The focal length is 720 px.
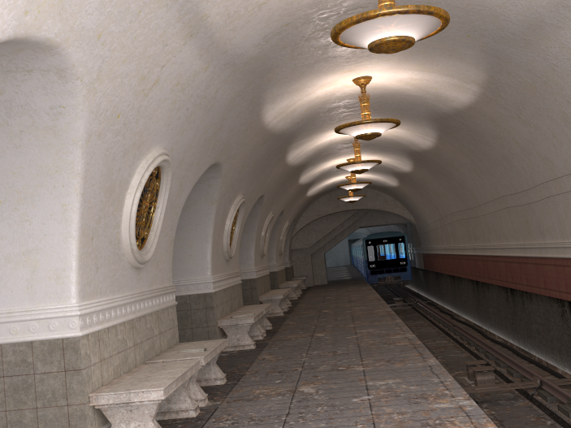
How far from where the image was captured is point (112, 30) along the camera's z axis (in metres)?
4.90

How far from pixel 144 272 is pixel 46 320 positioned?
2.05 metres

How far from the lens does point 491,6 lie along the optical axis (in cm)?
739

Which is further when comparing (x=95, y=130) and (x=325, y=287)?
(x=325, y=287)

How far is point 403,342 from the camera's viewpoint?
10640 millimetres

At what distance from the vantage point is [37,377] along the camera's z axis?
18.6 feet

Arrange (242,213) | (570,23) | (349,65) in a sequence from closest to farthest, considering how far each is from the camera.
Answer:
(570,23), (349,65), (242,213)

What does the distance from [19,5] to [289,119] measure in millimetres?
8396

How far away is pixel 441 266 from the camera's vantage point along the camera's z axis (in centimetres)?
2530

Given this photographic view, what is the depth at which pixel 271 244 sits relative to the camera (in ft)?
77.5

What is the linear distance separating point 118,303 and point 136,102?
188 centimetres

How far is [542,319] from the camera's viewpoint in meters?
13.3

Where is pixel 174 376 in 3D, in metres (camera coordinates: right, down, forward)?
(-0.96, 1.40, 6.20)

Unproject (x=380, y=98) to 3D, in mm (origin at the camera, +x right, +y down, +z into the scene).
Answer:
(1658, -2012, 12552)

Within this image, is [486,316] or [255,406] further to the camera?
[486,316]

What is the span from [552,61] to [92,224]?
17.4 feet

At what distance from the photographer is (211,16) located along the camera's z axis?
6128mm

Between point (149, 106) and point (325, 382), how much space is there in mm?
3659

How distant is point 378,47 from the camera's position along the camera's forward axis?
19.8ft

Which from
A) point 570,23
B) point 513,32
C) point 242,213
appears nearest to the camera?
point 570,23

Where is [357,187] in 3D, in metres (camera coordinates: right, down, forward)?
(2.04, -0.76, 20.31)

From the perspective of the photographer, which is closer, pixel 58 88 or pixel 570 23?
pixel 58 88

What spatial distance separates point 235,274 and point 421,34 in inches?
350
